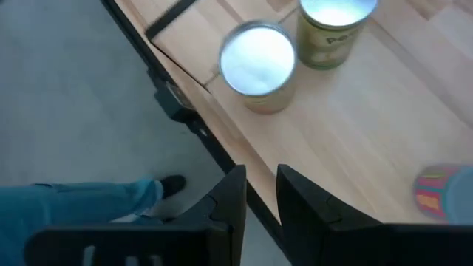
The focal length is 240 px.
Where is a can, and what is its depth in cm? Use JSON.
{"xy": [259, 55], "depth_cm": 20.9}
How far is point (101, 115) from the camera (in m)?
1.384
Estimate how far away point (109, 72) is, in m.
1.399
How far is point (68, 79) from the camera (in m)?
1.452
